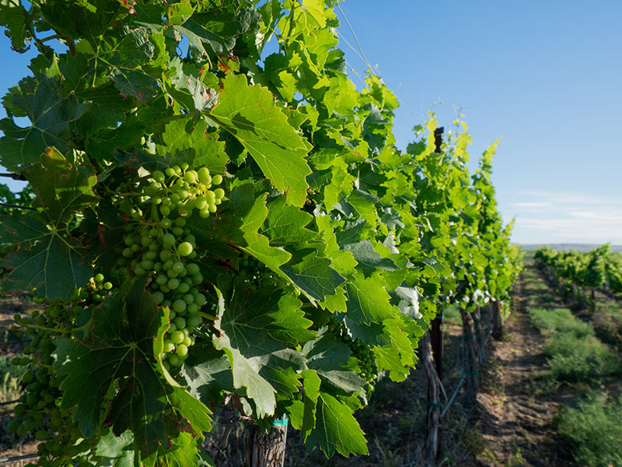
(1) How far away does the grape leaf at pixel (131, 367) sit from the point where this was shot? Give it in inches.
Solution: Around 16.8 inches.
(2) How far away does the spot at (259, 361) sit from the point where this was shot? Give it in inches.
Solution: Around 18.0 inches.
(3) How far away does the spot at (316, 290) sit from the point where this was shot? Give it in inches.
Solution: Around 18.7 inches.
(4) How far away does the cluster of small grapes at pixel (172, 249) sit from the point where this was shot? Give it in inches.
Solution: Around 16.9 inches.
